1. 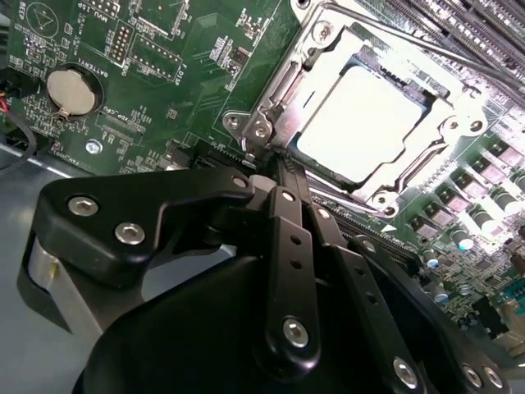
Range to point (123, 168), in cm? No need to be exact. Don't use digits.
seventeen centimetres
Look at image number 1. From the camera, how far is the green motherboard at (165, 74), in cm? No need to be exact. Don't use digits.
fourteen centimetres
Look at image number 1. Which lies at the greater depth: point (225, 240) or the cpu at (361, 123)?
the cpu at (361, 123)
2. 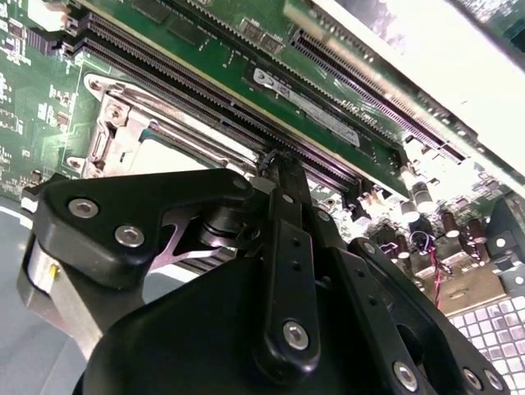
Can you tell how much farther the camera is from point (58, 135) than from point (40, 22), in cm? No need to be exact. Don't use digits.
six centimetres
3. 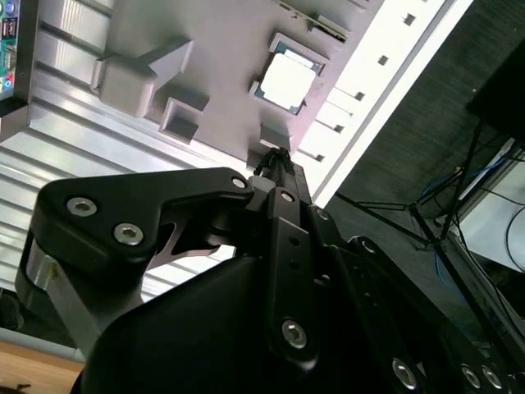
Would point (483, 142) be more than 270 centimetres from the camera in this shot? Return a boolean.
false
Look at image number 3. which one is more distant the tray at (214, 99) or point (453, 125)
point (453, 125)
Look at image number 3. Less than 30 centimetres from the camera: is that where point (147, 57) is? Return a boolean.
true
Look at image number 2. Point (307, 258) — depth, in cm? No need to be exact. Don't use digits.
nine centimetres
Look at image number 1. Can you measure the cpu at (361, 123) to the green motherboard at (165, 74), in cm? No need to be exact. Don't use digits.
nine centimetres
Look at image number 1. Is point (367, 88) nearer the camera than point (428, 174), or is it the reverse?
point (367, 88)
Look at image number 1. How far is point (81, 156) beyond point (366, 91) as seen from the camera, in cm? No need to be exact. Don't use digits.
three centimetres
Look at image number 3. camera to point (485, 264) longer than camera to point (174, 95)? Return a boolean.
true
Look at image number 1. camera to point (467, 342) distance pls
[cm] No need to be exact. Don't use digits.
nine centimetres
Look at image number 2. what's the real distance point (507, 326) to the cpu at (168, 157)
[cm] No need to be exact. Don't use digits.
eighteen centimetres
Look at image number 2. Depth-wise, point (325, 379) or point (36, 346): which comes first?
point (325, 379)
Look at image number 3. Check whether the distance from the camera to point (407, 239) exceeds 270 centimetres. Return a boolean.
false
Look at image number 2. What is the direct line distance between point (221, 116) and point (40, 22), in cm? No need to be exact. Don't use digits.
seven centimetres
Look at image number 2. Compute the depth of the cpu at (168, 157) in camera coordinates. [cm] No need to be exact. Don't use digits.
sixteen centimetres
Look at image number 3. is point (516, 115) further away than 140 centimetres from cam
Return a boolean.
false
